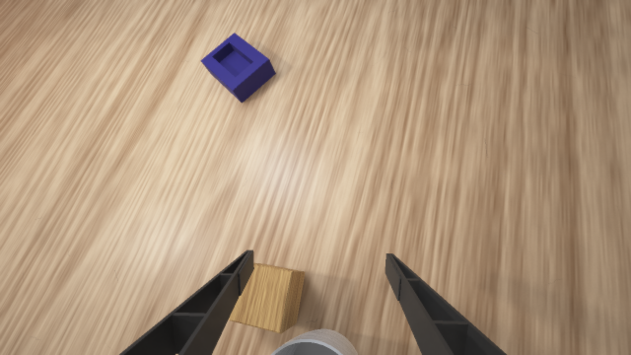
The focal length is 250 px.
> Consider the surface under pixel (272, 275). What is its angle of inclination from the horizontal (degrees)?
0
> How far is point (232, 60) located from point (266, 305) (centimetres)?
28.2
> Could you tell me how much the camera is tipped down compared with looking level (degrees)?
66
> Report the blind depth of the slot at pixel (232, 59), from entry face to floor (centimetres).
1.2
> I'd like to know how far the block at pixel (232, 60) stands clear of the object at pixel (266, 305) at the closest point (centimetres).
18.6
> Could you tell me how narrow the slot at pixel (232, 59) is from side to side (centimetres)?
2.8
